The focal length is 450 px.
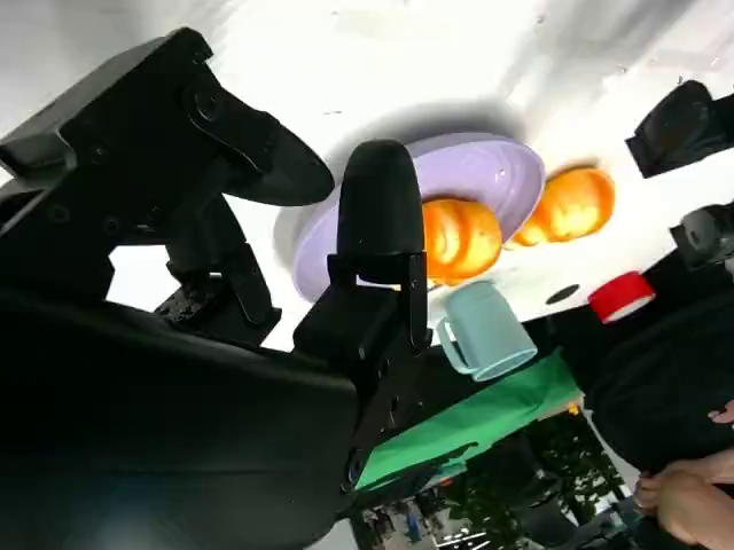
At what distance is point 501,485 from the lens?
7.063 feet

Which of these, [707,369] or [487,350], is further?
[707,369]

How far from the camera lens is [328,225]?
1.025ft

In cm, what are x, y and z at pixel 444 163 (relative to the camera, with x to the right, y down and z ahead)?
(5.1, -7.7, 29.8)

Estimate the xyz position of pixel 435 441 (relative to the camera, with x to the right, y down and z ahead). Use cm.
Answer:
(14.4, 34.6, 95.4)

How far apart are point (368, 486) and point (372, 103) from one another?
94.1 centimetres

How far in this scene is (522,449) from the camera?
2.215 metres

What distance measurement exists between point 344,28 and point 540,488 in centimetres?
240.3

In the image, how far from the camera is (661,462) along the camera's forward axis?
0.849 meters

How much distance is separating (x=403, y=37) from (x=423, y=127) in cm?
6.4

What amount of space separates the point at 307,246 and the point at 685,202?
1.619 ft

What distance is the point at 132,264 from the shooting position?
0.284m

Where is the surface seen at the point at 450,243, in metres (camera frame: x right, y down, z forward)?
(0.059, -0.026, 0.323)

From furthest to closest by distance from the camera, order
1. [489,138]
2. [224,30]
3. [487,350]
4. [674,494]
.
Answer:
1. [674,494]
2. [487,350]
3. [489,138]
4. [224,30]

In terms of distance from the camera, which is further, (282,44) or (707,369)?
(707,369)

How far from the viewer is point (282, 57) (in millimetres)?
195

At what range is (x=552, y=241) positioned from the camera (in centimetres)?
39.3

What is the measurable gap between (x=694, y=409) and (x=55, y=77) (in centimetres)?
103.1

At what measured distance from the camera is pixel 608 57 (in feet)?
0.892

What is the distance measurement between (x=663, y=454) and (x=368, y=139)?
0.911 m

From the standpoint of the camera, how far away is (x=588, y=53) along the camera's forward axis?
0.860ft

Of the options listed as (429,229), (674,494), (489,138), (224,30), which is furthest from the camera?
(674,494)

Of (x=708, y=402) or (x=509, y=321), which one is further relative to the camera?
(x=708, y=402)
